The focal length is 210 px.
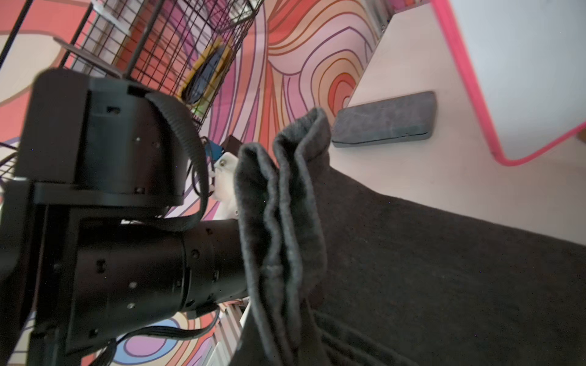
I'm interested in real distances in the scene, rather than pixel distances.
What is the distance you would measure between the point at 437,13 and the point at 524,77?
0.097 meters

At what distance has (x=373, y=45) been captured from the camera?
0.501 meters

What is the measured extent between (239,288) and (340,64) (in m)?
0.479

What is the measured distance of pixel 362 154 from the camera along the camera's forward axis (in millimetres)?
381

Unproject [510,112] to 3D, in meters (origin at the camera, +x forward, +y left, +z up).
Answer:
(0.163, -0.179, 0.052)

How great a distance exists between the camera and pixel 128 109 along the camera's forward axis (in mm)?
110

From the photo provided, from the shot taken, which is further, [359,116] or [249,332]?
[359,116]

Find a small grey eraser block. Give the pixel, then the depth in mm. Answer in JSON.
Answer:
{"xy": [384, 120], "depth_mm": 342}

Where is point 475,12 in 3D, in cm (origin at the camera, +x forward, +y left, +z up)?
(11.5, -10.7, 9.0)

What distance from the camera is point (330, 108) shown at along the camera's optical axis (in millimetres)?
496

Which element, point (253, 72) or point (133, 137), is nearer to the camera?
point (133, 137)

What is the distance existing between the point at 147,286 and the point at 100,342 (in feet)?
0.099

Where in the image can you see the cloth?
[443, 269]

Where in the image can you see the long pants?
(285, 206)

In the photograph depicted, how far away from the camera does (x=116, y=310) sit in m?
0.107

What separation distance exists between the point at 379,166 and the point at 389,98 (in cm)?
11.6

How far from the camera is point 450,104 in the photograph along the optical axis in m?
0.308

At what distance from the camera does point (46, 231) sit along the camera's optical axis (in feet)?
0.312

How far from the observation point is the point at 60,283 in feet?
0.309

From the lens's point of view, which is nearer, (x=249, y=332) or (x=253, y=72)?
(x=249, y=332)
